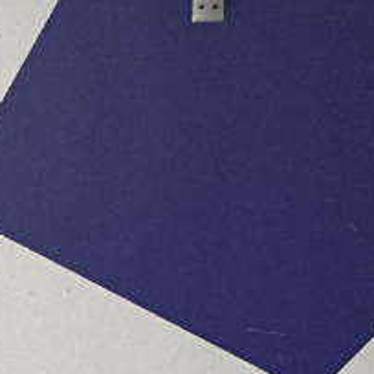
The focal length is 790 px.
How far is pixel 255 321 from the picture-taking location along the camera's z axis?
0.384 m

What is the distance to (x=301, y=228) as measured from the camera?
359 millimetres

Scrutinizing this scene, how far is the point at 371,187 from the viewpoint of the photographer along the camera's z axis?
0.349 m

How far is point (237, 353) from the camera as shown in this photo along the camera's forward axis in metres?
0.393

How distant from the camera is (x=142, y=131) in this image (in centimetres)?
33.6

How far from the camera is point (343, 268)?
0.369m

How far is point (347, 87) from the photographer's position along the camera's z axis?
32.7cm
